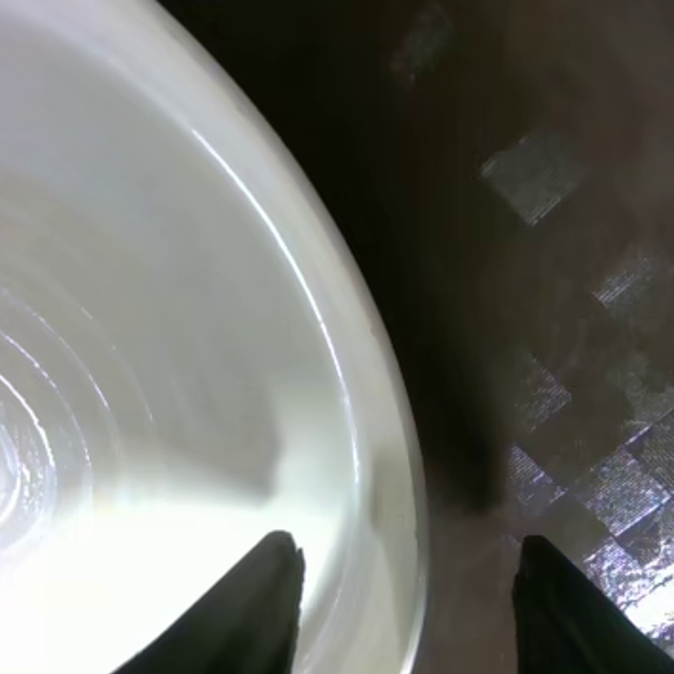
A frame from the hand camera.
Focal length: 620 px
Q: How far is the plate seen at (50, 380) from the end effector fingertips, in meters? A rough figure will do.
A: approx 0.07 m
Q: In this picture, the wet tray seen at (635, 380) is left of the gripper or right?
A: Right, as far as I can tell.
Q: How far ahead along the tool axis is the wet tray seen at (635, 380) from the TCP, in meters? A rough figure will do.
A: 0.02 m or so.
